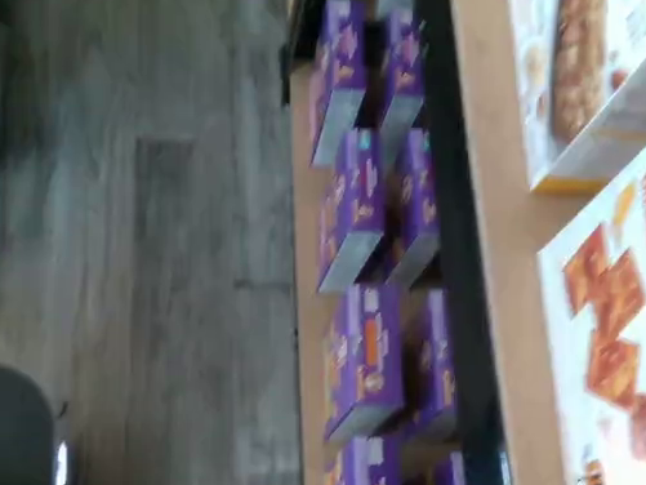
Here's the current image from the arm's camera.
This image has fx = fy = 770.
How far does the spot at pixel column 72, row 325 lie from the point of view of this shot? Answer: Around 1.079 m.
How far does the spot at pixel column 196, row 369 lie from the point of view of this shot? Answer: Around 1.079 m.
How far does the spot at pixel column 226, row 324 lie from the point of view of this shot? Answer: Around 1.115 m.
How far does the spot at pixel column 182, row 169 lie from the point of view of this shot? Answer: Around 1.210 m.
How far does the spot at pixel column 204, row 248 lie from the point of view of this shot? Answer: Around 1.159 m.
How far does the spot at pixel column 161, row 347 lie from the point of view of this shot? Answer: Around 1.085 m.
